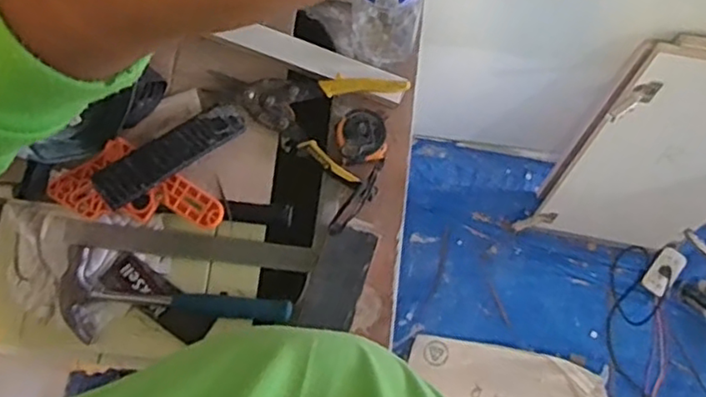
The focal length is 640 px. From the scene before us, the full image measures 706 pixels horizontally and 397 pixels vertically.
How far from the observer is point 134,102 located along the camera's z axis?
725mm

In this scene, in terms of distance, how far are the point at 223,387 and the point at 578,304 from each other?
4.531ft

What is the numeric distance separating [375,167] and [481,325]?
0.943m

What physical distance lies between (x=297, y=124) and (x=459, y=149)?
955mm

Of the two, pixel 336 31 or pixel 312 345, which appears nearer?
pixel 312 345

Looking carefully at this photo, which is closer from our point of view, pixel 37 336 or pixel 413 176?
pixel 37 336

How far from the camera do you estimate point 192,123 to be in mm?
724

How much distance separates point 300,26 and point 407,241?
90.4cm

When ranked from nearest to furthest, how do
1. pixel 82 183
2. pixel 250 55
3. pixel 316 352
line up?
pixel 316 352
pixel 82 183
pixel 250 55

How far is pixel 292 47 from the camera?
766 mm

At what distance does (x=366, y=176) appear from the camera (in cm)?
74.3

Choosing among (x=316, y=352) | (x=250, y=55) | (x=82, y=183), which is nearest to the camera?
(x=316, y=352)

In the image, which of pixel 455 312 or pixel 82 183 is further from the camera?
pixel 455 312

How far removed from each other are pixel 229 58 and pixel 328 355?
1.633ft

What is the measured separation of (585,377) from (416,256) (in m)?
0.472

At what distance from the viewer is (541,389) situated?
1.514 metres

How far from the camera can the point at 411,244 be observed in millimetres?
1621

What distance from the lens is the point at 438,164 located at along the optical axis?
1.671m

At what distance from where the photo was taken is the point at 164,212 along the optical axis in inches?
28.67

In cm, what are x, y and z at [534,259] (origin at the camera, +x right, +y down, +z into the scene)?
(45.6, 15.0, 161.6)

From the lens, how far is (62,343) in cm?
70.8

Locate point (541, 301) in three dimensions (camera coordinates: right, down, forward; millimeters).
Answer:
(461, 248, 1585)

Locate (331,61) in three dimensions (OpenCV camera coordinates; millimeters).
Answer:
(-26, -167, 760)
